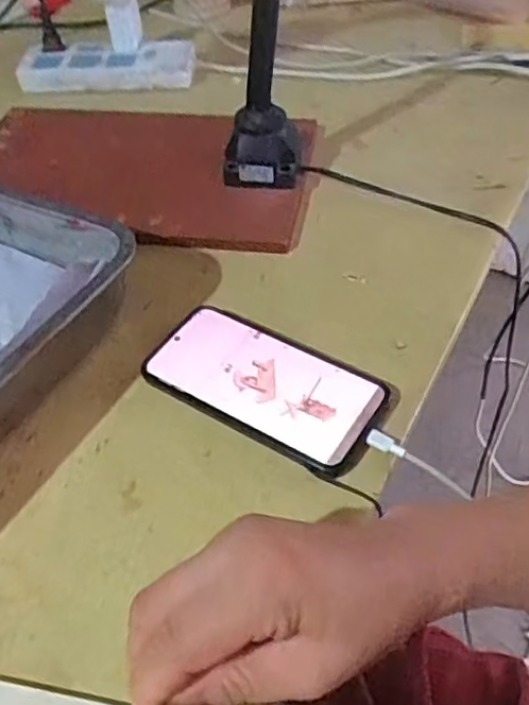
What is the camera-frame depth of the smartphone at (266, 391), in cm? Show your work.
Edges: (158, 345), (364, 448)
True size across the view ~ 15.6 cm
Size in pixels = sqrt((364 - 158)**2 + (448 - 345)**2) = 230 px
Focal length ~ 670 px
Distance from the camera = focal length * true size / size in pixels = 670 * 15.6 / 230 = 45.4 cm
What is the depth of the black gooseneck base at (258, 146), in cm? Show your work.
Edges: (272, 104), (272, 188)
True size across the view ~ 7.4 cm
Size in pixels = 188 - 104 = 84 px
Distance from the camera = focal length * true size / size in pixels = 670 * 7.4 / 84 = 59.0 cm
